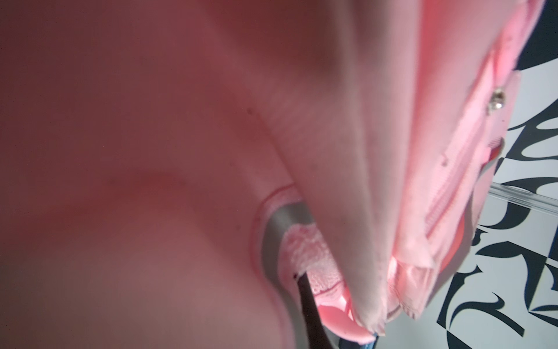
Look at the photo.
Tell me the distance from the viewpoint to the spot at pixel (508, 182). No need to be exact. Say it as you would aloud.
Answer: Sixty-six centimetres
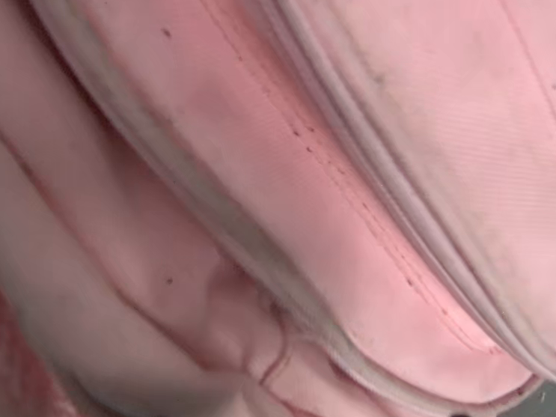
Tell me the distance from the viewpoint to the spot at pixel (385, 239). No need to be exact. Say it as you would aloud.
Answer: Nine centimetres
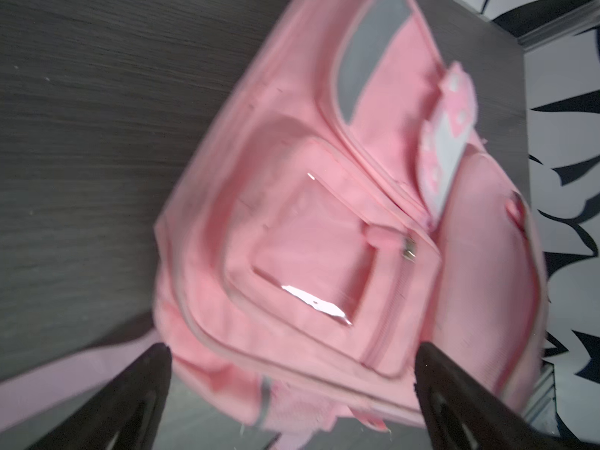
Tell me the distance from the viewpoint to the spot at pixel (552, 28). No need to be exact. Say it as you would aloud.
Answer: Fifty-seven centimetres
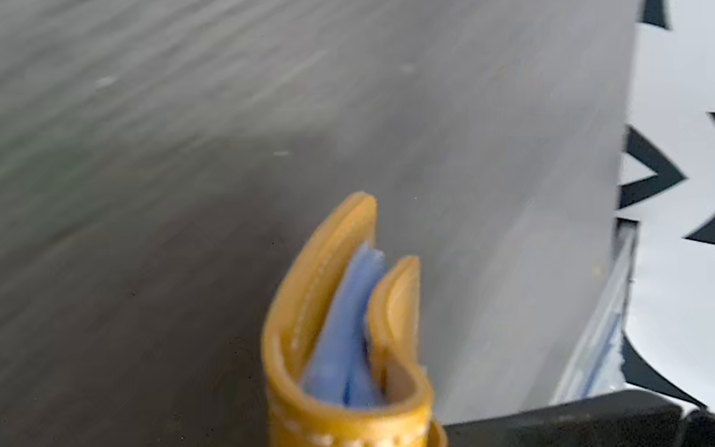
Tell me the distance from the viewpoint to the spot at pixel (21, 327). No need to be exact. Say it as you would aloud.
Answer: Seven centimetres
